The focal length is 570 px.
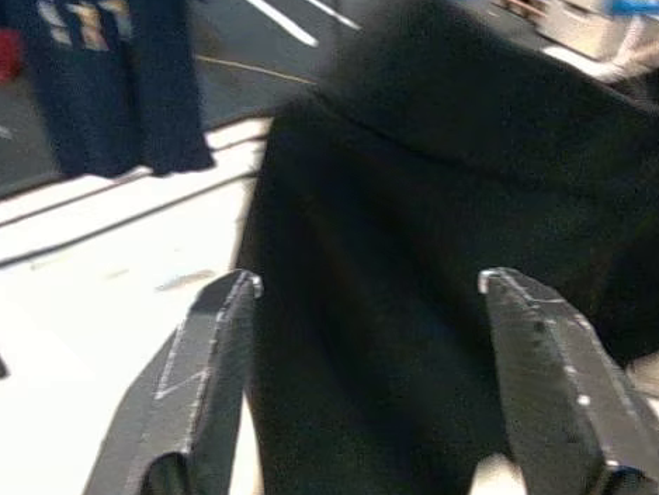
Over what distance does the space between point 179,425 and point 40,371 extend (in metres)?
0.97

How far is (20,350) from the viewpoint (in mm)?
944

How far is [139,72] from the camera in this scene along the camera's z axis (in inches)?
35.01

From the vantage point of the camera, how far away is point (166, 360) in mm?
81

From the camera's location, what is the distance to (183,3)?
84.5 cm

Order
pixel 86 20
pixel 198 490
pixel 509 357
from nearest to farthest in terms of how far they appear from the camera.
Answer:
pixel 198 490
pixel 509 357
pixel 86 20

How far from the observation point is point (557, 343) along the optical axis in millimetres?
82

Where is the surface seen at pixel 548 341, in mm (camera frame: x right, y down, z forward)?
(32, 13, 84)

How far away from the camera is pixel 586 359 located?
0.258 feet

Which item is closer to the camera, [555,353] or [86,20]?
[555,353]

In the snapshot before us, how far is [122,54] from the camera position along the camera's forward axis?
889mm

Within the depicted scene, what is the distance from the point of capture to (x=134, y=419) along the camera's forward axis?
7.4 centimetres

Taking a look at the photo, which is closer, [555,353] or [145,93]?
[555,353]

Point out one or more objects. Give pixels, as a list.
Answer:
- black cloth (461,246)

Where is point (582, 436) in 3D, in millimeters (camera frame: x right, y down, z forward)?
(32, 23, 73)

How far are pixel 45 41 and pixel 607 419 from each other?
0.98 m

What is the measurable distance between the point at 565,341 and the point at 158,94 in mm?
922
